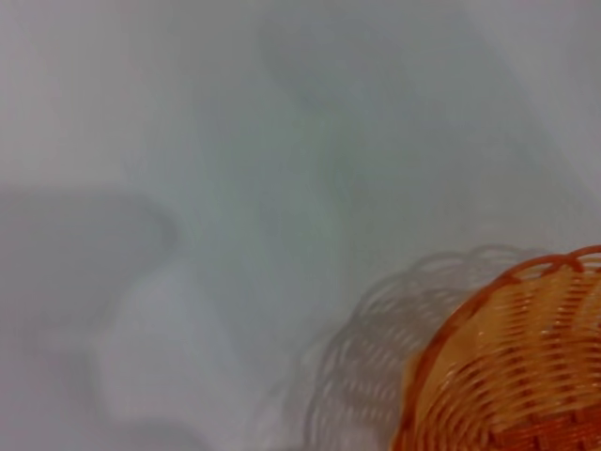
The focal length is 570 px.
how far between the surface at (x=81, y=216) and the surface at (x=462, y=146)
approximately 6.9 inches
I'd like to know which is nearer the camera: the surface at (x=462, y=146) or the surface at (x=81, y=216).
the surface at (x=81, y=216)
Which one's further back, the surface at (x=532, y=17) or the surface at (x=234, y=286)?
the surface at (x=532, y=17)
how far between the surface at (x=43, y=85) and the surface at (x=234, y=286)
approximately 4.0 inches
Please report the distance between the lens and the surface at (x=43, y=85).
approximately 8.4 inches
